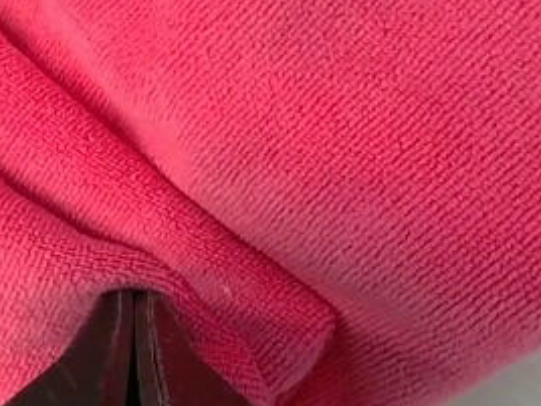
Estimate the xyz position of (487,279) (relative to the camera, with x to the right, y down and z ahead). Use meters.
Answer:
(0.031, 0.011, 0.123)

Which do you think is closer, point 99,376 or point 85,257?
point 99,376

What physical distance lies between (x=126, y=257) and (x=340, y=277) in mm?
36

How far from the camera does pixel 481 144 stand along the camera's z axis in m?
0.121

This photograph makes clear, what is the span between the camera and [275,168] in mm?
130

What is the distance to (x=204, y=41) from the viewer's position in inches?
5.07

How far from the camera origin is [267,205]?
13.3 centimetres

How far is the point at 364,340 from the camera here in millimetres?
138

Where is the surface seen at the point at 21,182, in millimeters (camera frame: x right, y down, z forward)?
(-45, -4, 138)

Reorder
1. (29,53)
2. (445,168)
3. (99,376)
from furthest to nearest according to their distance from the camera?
(29,53)
(445,168)
(99,376)

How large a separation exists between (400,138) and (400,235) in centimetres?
1.5

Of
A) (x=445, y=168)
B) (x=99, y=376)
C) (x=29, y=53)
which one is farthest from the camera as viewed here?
(x=29, y=53)

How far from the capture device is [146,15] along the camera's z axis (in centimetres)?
13.2

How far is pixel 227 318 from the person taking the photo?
0.138 m

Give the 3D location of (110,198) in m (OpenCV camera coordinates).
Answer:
(-0.028, -0.001, 0.137)

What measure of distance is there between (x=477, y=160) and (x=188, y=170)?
46mm

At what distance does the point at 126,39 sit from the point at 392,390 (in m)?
0.075

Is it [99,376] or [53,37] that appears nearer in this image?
[99,376]

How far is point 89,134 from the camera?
0.456 ft

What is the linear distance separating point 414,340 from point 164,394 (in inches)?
2.09

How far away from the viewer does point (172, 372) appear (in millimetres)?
100

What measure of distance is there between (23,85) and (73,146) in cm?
1.5

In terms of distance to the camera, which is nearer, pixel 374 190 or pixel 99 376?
pixel 99 376
